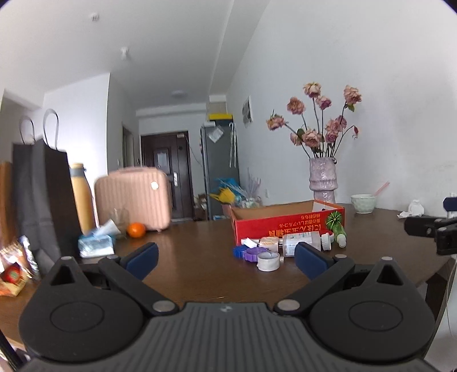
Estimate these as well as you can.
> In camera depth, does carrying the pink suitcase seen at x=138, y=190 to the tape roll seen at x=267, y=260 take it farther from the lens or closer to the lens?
Closer
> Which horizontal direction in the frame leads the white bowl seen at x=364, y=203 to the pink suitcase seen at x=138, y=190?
Left
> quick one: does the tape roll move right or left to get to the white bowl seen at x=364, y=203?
Right
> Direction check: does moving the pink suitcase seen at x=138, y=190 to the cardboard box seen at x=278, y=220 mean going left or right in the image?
Right
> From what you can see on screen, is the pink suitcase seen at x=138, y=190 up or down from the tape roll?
Up
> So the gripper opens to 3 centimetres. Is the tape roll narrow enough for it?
No
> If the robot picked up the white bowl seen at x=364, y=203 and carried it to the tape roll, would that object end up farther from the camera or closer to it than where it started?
Closer
